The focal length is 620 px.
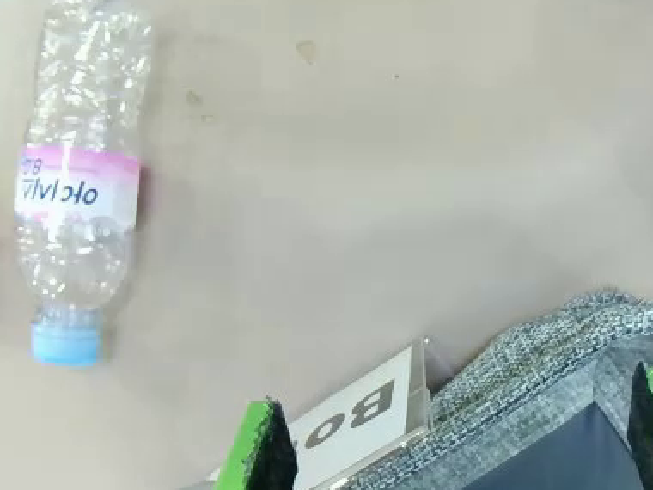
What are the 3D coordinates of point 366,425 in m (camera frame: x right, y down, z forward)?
(0.013, 0.059, 0.198)

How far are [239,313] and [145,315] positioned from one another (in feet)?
0.16

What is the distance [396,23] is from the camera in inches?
10.20

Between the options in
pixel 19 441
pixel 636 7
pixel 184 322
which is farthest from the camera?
pixel 19 441

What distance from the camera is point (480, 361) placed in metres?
0.22

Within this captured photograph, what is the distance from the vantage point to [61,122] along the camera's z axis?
256 millimetres

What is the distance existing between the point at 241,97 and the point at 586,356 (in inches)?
7.54

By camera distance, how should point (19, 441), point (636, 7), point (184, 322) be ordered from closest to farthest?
1. point (636, 7)
2. point (184, 322)
3. point (19, 441)

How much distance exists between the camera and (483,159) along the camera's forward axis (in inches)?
9.60

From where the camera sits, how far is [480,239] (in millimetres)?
242

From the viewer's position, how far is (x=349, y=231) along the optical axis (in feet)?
0.85

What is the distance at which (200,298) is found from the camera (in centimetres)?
27.7

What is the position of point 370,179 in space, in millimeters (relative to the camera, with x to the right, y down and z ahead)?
(18, -27, 257)

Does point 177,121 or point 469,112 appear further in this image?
point 177,121

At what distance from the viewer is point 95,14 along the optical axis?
0.853ft

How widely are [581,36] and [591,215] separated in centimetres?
7.5

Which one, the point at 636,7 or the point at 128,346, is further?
the point at 128,346

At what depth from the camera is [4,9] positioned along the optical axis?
1.102 feet

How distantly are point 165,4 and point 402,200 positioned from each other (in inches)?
6.34

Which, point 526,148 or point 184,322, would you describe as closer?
point 526,148

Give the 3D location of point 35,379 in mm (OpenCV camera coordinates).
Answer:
(-156, 72, 304)

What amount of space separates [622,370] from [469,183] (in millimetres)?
95

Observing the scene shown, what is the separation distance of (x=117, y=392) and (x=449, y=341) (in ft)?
0.53
